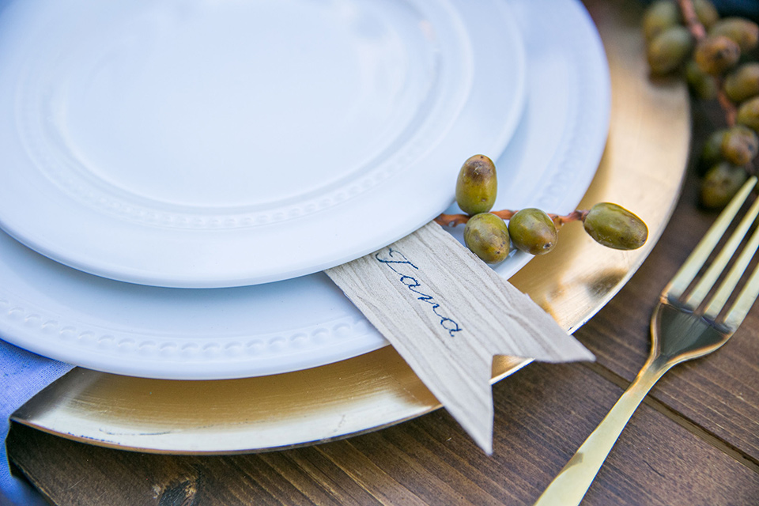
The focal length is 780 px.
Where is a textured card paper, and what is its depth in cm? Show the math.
Location: (451, 319)
Edges: (366, 255), (591, 360)
Span in the image = √((591 − 366)² + (360 − 255)²) = 248 px
Physical span ≈ 8.2 cm
Distance = focal length × physical span / span in the image = 780 × 8.2 / 248 = 25.8 cm
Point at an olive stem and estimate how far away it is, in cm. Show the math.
Location: (507, 217)
Edges: (435, 220), (587, 215)
Span in the image = √((587 − 435)² + (220 − 215)²) = 152 px
Physical span ≈ 5.5 cm
Distance = focal length × physical span / span in the image = 780 × 5.5 / 152 = 28.2 cm
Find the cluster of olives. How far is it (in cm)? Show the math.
Location: (531, 220)
Edges: (458, 205), (645, 239)
Span in the image = √((645 − 458)² + (239 − 205)²) = 190 px
Physical span ≈ 6.6 cm
Distance = focal length × physical span / span in the image = 780 × 6.6 / 190 = 27.1 cm
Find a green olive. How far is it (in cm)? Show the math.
Location: (615, 227)
Edges: (586, 216), (646, 239)
Span in the image = √((646 − 586)² + (239 − 216)²) = 64 px
Physical span ≈ 2.3 cm
Distance = focal length × physical span / span in the image = 780 × 2.3 / 64 = 28.0 cm
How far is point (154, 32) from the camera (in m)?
0.36
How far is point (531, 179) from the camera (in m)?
0.30
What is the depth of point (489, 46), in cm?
33.6
